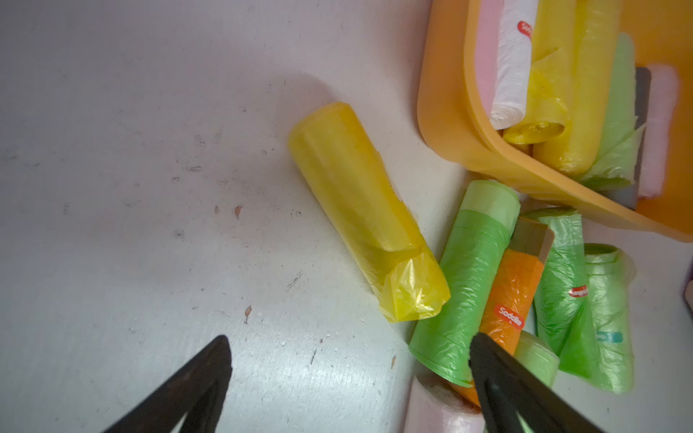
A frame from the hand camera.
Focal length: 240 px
- Which side of the photo is the light green roll at pixel (610, 173) on, left or right?
- right
- Scanning sideways across the image, starting from which edge, right or left, would the yellow roll at pixel (569, 152) turn up later?
- left
